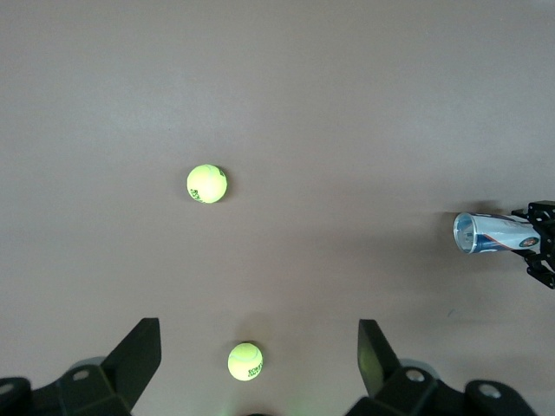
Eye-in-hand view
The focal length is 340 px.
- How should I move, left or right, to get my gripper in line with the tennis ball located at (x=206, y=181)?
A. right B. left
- B
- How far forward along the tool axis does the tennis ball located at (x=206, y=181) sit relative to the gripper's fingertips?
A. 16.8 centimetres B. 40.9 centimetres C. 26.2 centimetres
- B
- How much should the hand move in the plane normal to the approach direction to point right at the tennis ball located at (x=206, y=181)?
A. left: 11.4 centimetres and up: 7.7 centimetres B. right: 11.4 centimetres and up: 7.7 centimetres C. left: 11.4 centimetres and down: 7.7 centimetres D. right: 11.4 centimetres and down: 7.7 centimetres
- A
